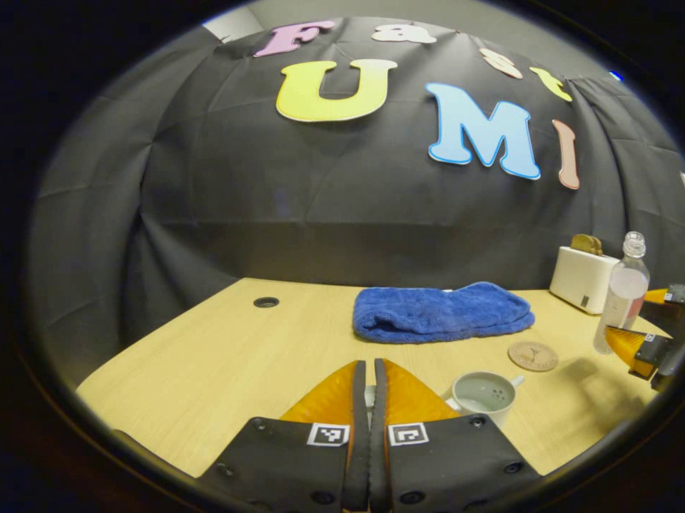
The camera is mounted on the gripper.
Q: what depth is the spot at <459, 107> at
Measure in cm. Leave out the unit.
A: 47.5
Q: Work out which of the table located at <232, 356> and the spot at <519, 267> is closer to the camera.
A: table located at <232, 356>
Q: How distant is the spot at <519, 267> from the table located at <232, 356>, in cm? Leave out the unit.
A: 77.2
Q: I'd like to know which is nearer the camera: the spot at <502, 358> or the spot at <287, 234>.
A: spot at <502, 358>
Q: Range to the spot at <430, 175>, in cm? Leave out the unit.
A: 53.6
